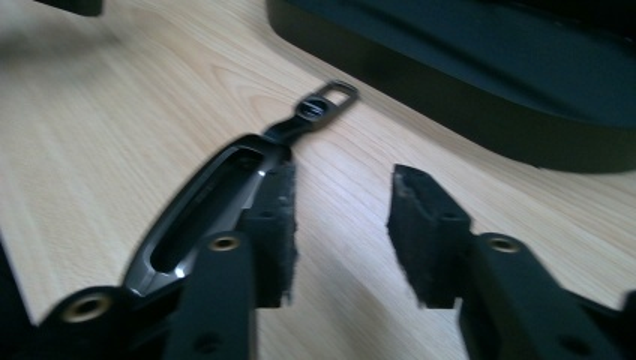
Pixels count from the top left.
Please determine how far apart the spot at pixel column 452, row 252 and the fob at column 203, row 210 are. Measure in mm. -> 96 mm
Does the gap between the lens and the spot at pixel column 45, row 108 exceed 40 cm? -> no
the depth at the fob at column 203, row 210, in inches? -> 5.1 in
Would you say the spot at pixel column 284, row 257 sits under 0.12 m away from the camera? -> yes
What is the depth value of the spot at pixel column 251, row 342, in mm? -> 48 mm
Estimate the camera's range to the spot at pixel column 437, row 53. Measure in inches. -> 8.4 in
